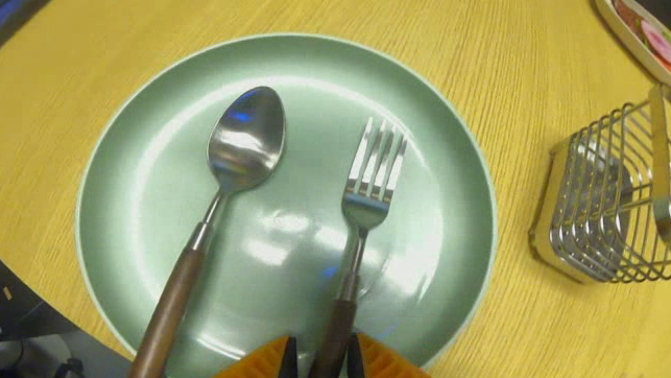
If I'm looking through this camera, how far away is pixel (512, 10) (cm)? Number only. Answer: 24.3
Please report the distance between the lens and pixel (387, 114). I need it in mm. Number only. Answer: 204
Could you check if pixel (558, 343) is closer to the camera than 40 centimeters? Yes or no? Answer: yes
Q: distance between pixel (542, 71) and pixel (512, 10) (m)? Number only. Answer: 0.074
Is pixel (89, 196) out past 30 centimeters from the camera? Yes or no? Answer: no
